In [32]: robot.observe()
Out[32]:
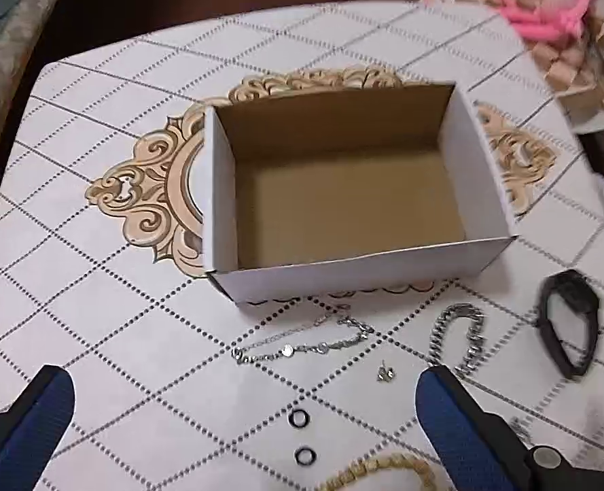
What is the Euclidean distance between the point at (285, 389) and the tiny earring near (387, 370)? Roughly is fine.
69 millimetres
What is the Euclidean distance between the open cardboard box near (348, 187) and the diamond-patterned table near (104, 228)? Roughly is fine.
201 millimetres
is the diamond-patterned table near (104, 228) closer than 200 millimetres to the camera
No
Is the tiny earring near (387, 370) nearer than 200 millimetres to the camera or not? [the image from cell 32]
No
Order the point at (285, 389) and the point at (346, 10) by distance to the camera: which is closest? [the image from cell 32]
The point at (285, 389)
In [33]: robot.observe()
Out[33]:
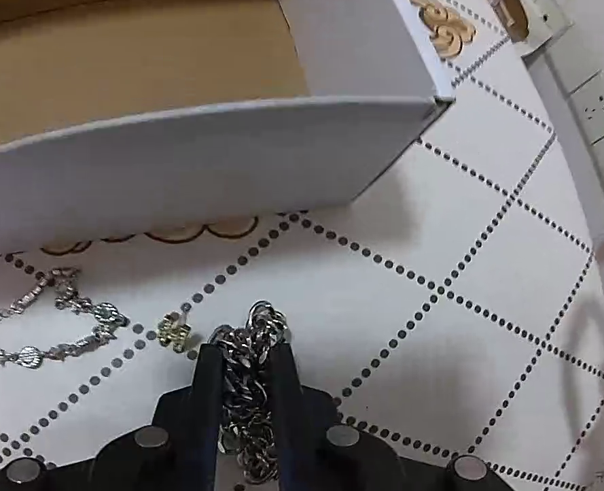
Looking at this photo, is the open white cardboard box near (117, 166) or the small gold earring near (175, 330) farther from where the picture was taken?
The small gold earring
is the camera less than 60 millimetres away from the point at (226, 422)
No
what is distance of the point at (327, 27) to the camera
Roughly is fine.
133 millimetres
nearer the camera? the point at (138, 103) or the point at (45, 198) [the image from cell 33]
The point at (45, 198)
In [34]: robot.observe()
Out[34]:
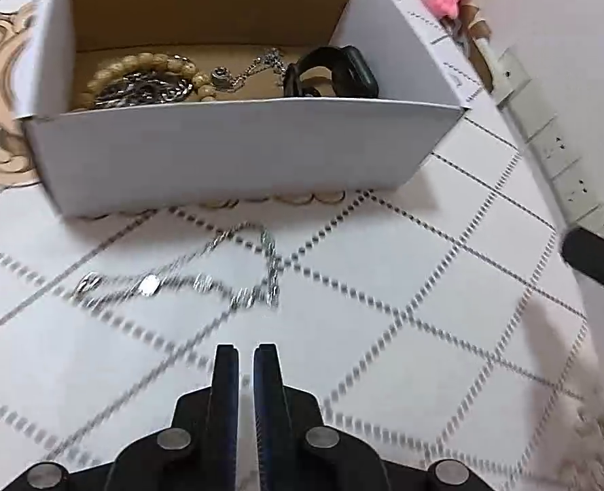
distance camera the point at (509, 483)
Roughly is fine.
180 millimetres
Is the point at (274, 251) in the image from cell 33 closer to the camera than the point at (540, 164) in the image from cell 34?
Yes
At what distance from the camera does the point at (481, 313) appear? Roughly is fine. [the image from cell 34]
217 millimetres
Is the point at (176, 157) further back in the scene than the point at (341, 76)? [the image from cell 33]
No
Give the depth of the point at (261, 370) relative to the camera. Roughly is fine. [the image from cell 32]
270 millimetres
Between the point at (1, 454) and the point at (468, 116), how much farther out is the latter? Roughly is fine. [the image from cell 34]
175 millimetres
